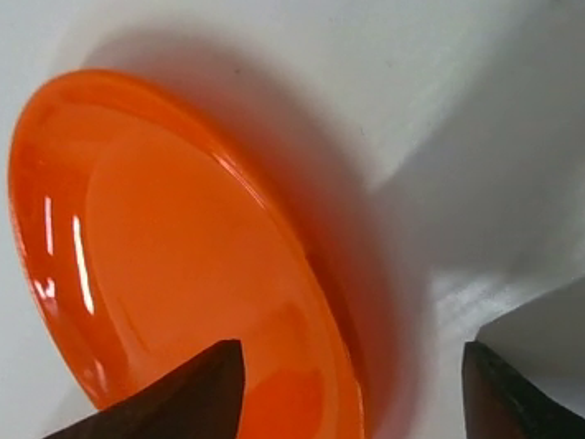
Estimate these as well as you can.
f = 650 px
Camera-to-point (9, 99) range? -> 24.7 cm
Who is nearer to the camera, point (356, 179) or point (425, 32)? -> point (425, 32)
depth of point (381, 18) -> 13.2 cm
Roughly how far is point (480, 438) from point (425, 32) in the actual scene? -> 7.9 cm
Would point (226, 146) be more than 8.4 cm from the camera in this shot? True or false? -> true
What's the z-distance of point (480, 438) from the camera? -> 11.8 cm
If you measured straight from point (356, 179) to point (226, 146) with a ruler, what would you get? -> 3.2 cm
